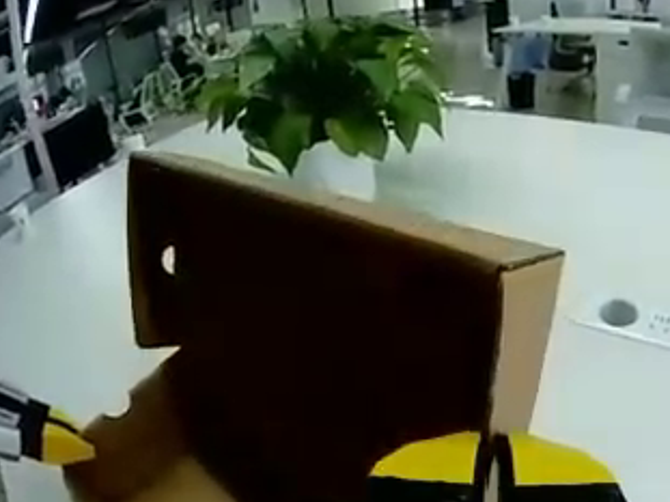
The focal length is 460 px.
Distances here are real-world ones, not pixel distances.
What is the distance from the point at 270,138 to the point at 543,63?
3.918 m

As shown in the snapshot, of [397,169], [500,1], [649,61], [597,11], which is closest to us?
[397,169]

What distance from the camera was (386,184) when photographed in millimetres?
772

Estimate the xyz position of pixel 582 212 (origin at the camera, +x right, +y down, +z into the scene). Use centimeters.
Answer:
(33.3, -5.2, 55.0)

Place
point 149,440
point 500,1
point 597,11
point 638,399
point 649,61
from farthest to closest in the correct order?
point 500,1 > point 597,11 > point 649,61 > point 149,440 > point 638,399

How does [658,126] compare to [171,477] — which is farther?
[658,126]

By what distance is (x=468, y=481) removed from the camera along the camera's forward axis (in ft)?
0.266

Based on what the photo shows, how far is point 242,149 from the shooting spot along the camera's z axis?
1189mm

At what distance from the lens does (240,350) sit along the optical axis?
0.905ft

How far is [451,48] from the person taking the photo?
4998 millimetres

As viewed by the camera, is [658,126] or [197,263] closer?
[197,263]

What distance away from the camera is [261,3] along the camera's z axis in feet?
19.429

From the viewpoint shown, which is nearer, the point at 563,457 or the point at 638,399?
the point at 563,457

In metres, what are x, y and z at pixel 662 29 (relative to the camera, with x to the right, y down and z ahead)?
(1.123, -0.824, 1.183)

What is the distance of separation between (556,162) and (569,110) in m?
3.238

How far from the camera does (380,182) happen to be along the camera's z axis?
2.573 feet

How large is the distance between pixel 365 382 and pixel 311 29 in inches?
19.27

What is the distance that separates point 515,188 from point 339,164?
0.894 ft

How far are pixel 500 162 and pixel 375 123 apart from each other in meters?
0.286

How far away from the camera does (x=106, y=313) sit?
2.073 feet

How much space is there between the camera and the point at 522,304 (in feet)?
0.325

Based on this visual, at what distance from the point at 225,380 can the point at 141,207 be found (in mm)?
135

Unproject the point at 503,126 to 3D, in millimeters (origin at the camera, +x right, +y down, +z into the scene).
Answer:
(359, -276, 920)
